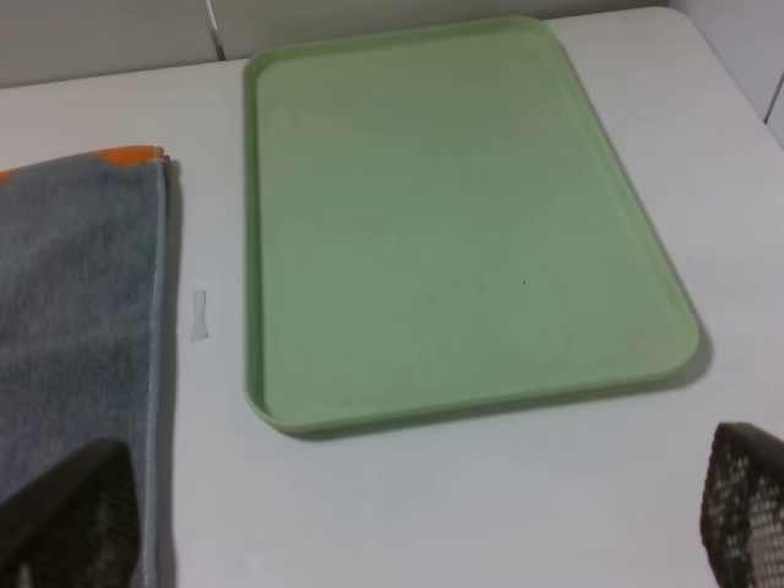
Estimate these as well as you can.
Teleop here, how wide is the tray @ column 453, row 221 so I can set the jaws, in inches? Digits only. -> 10.5
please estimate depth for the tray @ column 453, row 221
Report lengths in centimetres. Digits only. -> 51.4
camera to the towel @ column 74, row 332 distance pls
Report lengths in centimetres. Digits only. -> 45.8
